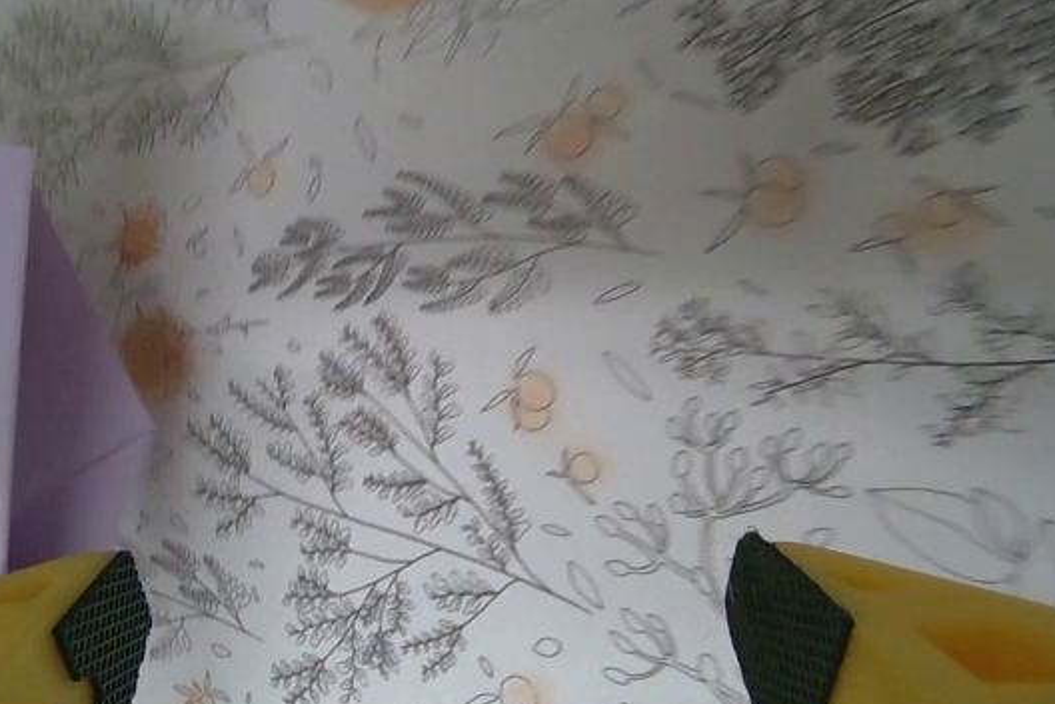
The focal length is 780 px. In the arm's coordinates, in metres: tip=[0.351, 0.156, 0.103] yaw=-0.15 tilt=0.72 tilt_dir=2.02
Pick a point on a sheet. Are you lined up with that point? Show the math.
Sheet: at (552, 191)
Going straight down, the gripper lands at: (615, 493)
Offset right in the image ≈ -0.011 m
Offset up in the image ≈ 0.069 m
Image right, in the arm's axes = (cos(yaw), sin(yaw)) = (cos(-0.15), sin(-0.15)) = (0.989, -0.149)
Image up, in the arm's axes = (-sin(yaw), cos(yaw)) = (0.149, 0.989)
Move = offset right × image right + offset up × image up = -0.011 × (0.989, -0.149) + 0.069 × (0.149, 0.989) = (-0.001, 0.070) m
Goal = tip + move = (0.351, 0.156) + (-0.001, 0.070) = (0.350, 0.226) m
Length of the move = √((-0.001)² + 0.070²) = 0.070 m
Lined up (within 0.02 m)? 0.070 ≥ 0.02, so no
